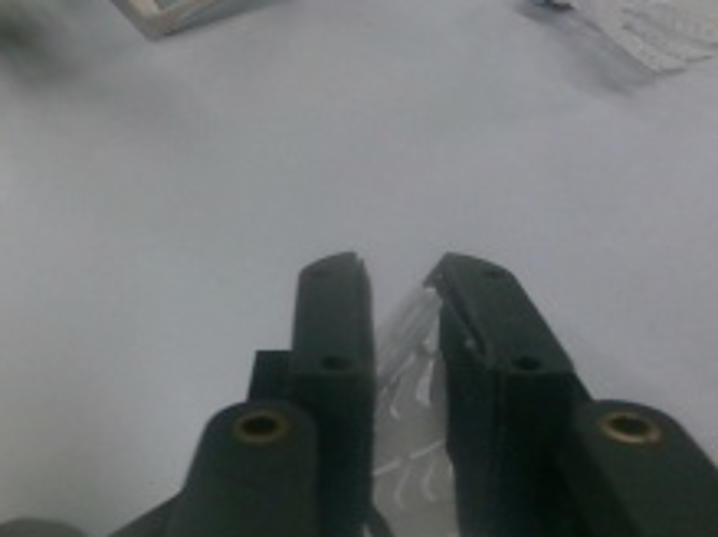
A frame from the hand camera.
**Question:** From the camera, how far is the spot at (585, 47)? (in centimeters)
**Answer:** 25.6 centimeters

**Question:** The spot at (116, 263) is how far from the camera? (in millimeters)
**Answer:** 212 millimeters

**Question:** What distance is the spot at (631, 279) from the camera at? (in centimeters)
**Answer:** 17.8 centimeters

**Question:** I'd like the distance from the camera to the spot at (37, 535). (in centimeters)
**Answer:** 5.9 centimeters

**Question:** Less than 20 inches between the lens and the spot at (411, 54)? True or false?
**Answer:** true

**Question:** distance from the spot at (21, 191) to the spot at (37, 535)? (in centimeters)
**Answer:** 21.5 centimeters

